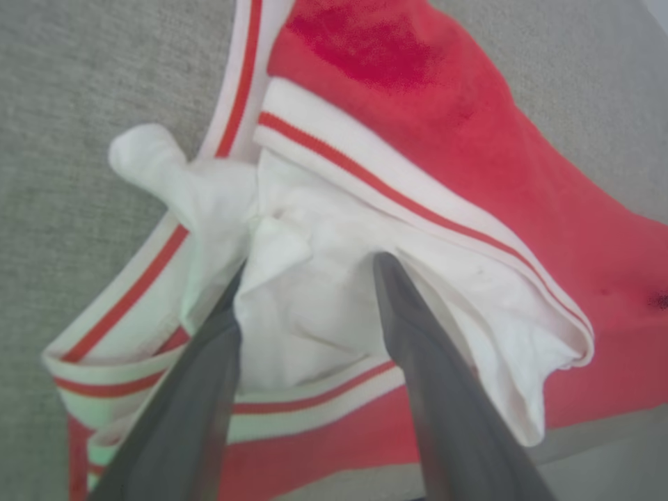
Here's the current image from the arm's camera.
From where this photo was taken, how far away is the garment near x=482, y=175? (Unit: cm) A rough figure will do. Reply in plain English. From the lens, the garment near x=482, y=175 is about 14 centimeters away.
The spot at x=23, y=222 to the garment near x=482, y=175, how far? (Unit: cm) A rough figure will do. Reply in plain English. The direct distance between the spot at x=23, y=222 and the garment near x=482, y=175 works out to 15 centimeters.
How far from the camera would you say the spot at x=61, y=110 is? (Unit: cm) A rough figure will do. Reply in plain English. Seen from the camera, the spot at x=61, y=110 lies at a depth of 8 centimeters.
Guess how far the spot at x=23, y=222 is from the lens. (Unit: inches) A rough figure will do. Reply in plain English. From where the picture was taken, the spot at x=23, y=222 is about 3 inches away.
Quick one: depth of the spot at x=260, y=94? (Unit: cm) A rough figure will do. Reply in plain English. The spot at x=260, y=94 sits 10 centimeters from the camera.
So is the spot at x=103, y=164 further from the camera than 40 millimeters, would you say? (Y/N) Y
